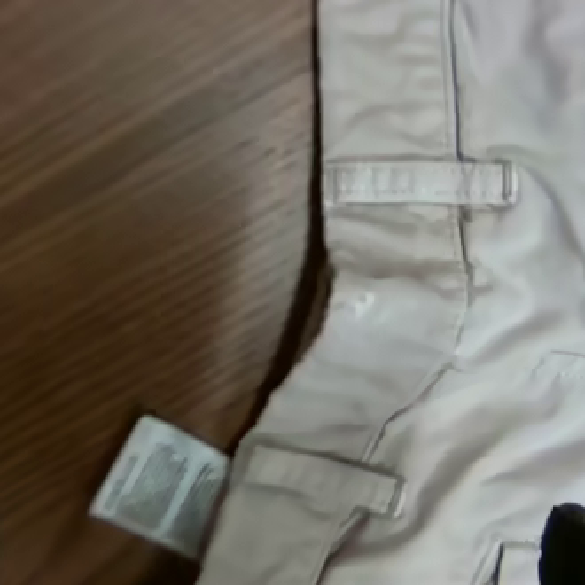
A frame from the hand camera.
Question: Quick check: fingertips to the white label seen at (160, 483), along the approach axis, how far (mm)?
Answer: 78 mm

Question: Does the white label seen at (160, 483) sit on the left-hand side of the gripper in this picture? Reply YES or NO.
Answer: YES

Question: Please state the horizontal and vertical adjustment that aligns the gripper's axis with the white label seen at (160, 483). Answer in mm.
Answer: left: 37 mm, then down: 61 mm

